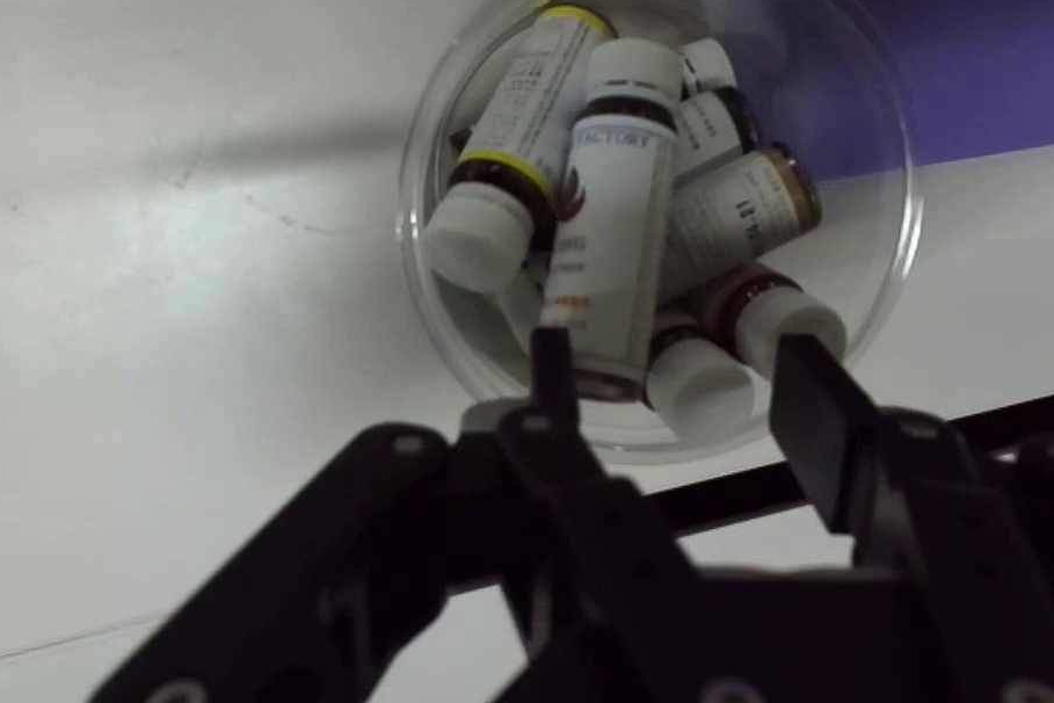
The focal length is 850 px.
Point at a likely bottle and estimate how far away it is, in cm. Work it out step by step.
Location: (755, 306)
Opposite edges: (741, 360), (797, 284)
Size in pixels = √((797 - 741)² + (360 - 284)²) = 94 px
Real size ≈ 2.2 cm
Distance from the camera = focal length · real size / size in pixels = 850 · 2.2 / 94 = 19.9 cm
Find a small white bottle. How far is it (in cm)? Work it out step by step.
Location: (698, 385)
Opposite edges: (656, 411), (720, 347)
Size in pixels = √((720 - 656)² + (411 - 347)²) = 91 px
Real size ≈ 2.0 cm
Distance from the camera = focal length · real size / size in pixels = 850 · 2.0 / 91 = 18.7 cm
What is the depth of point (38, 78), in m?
0.224
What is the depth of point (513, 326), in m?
0.205
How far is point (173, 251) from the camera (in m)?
0.241
